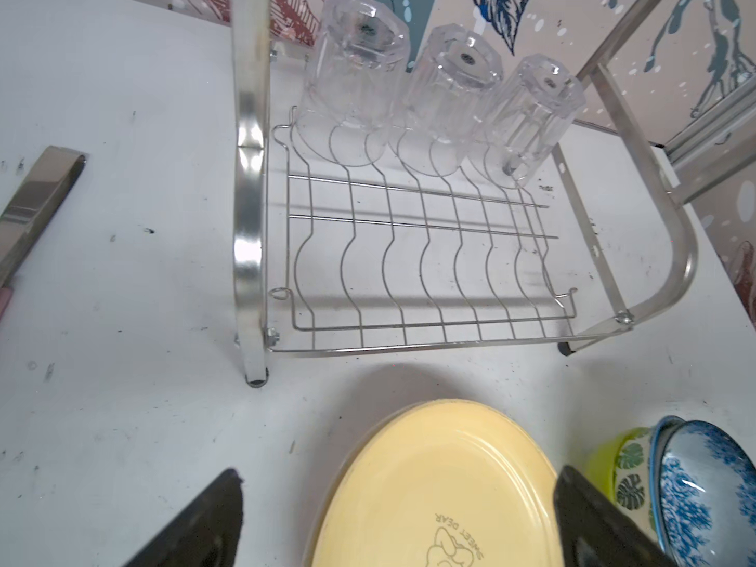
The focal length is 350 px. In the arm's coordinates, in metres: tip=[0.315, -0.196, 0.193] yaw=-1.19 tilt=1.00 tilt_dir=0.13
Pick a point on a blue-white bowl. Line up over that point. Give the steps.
Blue-white bowl: pixel (712, 505)
Where the gripper would land: (300, 483)
Offset right in the picture ≈ 0.319 m
Offset up in the picture ≈ -0.019 m
Picture right, in the arm's axes = (cos(yaw), sin(yaw)) = (cos(-1.19), sin(-1.19)) = (0.372, -0.928)
Picture up, in the arm's axes = (-sin(yaw), cos(yaw)) = (0.928, 0.372)
Move = offset right · picture right + offset up · picture up = 0.319 · (0.372, -0.928) + (-0.019) · (0.928, 0.372) = (0.101, -0.303) m
Goal = tip + move = (0.315, -0.196) + (0.101, -0.303) = (0.416, -0.499) m
Distance to move = √(0.101² + (-0.303)²) = 0.319 m
Lined up to begin with (within 0.02 m)? 0.319 ≥ 0.02, so no
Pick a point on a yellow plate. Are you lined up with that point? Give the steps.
Yellow plate: pixel (438, 527)
Where the gripper would land: (300, 483)
Offset right in the picture ≈ 0.092 m
Offset up in the picture ≈ -0.026 m
Picture right, in the arm's axes = (cos(yaw), sin(yaw)) = (cos(-1.19), sin(-1.19)) = (0.372, -0.928)
Picture up, in the arm's axes = (-sin(yaw), cos(yaw)) = (0.928, 0.372)
Move = offset right · picture right + offset up · picture up = 0.092 · (0.372, -0.928) + (-0.026) · (0.928, 0.372) = (0.010, -0.095) m
Goal = tip + move = (0.315, -0.196) + (0.010, -0.095) = (0.325, -0.291) m
Distance to move = √(0.010² + (-0.095)²) = 0.096 m
Lined up (within 0.02 m)? 0.096 ≥ 0.02, so no
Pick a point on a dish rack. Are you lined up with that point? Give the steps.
Dish rack: pixel (383, 258)
Where the gripper would land: (300, 483)
Offset right in the picture ≈ 0.057 m
Offset up in the picture ≈ 0.179 m
Picture right, in the arm's axes = (cos(yaw), sin(yaw)) = (cos(-1.19), sin(-1.19)) = (0.372, -0.928)
Picture up, in the arm's axes = (-sin(yaw), cos(yaw)) = (0.928, 0.372)
Move = offset right · picture right + offset up · picture up = 0.057 · (0.372, -0.928) + 0.179 · (0.928, 0.372) = (0.187, 0.014) m
Goal = tip + move = (0.315, -0.196) + (0.187, 0.014) = (0.502, -0.182) m
Distance to move = √(0.187² + 0.014²) = 0.188 m
Lined up (within 0.02 m)? 0.188 ≥ 0.02, so no
